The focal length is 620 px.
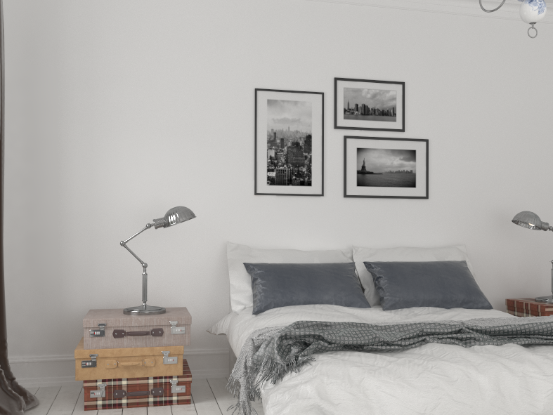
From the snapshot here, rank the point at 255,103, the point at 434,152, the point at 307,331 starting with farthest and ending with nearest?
the point at 434,152, the point at 255,103, the point at 307,331

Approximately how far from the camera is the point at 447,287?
14.2 feet

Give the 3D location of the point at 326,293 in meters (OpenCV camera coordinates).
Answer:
(0.33, 0.57, 4.13)

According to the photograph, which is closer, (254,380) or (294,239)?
(254,380)

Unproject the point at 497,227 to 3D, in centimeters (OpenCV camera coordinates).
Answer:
(185, 17, 516)

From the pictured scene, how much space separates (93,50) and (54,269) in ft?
5.20

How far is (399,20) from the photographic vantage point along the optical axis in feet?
16.6

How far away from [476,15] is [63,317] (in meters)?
4.03

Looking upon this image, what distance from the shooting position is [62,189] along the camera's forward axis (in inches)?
175

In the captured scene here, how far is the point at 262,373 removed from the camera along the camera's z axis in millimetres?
2903

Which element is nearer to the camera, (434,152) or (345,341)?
(345,341)

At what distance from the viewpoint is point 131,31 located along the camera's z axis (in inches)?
181

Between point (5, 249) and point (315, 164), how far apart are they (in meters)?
2.32

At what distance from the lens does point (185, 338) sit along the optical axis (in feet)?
12.8

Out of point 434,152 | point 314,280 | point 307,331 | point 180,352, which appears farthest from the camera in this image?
point 434,152

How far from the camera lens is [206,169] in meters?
4.68

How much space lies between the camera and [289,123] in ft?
15.8

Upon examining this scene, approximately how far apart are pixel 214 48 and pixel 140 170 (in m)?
1.07

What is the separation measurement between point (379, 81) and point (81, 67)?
2261mm

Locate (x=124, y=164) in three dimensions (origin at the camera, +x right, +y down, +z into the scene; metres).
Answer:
(-1.10, -0.31, 4.55)

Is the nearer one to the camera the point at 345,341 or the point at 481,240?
the point at 345,341

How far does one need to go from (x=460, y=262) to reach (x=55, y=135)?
308 centimetres

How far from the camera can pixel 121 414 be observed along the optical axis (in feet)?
12.0
